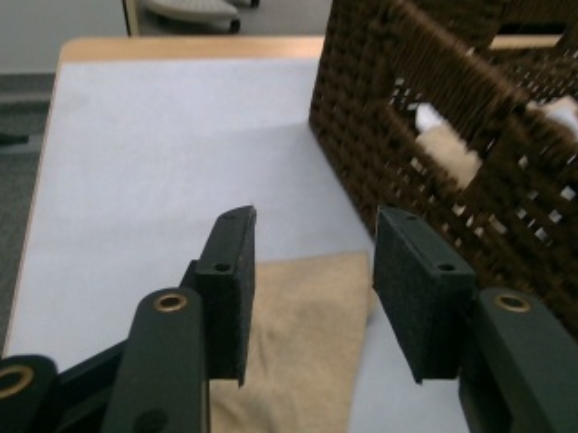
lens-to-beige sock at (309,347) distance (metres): 0.201
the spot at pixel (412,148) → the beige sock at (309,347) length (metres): 0.117
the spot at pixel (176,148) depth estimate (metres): 0.293
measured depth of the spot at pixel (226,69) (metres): 0.383
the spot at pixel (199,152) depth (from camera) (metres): 0.293
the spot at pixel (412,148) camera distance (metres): 0.210
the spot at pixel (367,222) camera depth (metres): 0.259
